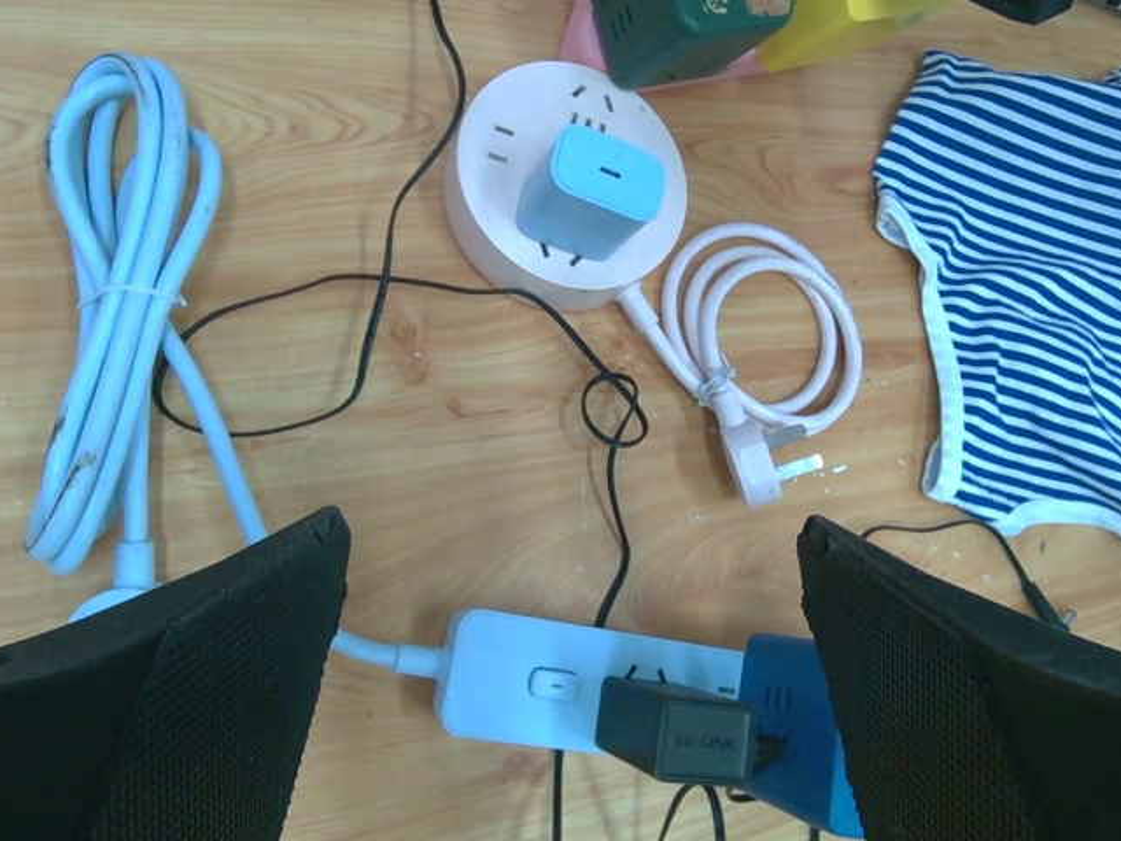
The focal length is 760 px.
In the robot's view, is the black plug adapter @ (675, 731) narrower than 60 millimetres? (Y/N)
Y
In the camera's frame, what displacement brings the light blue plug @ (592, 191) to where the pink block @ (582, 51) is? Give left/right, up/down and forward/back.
Left by 3 millimetres, up by 81 millimetres, forward by 64 millimetres
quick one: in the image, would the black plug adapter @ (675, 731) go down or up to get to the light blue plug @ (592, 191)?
Up
